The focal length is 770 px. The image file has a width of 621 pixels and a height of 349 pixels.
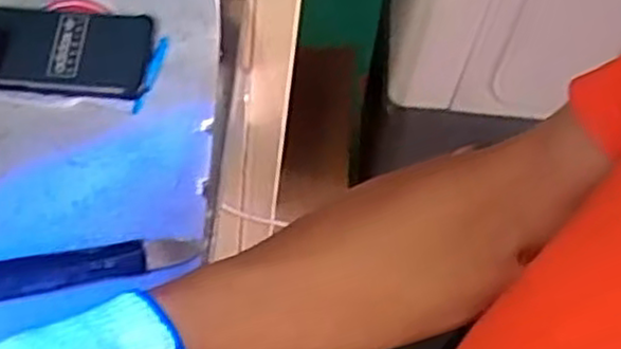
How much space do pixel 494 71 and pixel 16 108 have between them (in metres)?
0.543

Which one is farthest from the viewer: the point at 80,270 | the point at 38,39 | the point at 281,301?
the point at 38,39

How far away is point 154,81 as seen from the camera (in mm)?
604

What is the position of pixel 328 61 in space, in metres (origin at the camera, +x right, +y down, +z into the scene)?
(0.025, -0.177, 1.230)

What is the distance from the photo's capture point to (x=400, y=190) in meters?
0.453

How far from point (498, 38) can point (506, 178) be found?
459 millimetres

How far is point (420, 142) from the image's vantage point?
1.189m

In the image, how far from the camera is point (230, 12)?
2.273 feet

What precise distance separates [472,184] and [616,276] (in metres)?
0.129

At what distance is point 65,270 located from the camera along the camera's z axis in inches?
19.39

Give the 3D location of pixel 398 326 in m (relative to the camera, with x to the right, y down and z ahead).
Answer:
(0.048, 0.086, 0.447)

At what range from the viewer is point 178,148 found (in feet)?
1.901

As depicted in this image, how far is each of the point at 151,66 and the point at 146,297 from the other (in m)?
0.246

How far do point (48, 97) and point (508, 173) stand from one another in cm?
34.3

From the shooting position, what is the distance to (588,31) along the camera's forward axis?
84.6 cm

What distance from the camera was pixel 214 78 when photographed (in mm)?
627

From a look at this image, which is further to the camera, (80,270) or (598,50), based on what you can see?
(598,50)

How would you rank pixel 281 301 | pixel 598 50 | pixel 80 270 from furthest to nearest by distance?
pixel 598 50 → pixel 80 270 → pixel 281 301

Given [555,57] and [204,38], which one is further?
[555,57]

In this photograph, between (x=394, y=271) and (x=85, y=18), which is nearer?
(x=394, y=271)

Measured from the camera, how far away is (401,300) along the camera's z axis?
1.435ft

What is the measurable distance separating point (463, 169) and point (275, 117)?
394 mm

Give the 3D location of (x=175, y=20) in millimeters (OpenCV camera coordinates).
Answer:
(-112, -126, 627)
